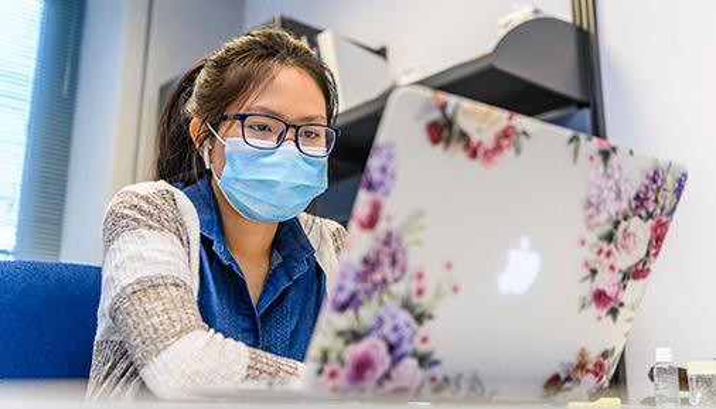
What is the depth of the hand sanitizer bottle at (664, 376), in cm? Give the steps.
Opposite edges: (663, 347), (667, 406)
True span ≈ 8.7 cm
Span in pixels = √((667 - 663)² + (406 - 347)²) = 59 px
Focal length ≈ 710 px
Depth = focal length × true span / span in pixels = 710 × 8.7 / 59 = 104.7 cm
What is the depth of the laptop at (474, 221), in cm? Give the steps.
Opposite edges: (208, 391), (684, 169)
True span ≈ 31.9 cm
Span in pixels = √((684 - 208)² + (391 - 169)²) = 525 px
Depth = focal length × true span / span in pixels = 710 × 31.9 / 525 = 43.1 cm
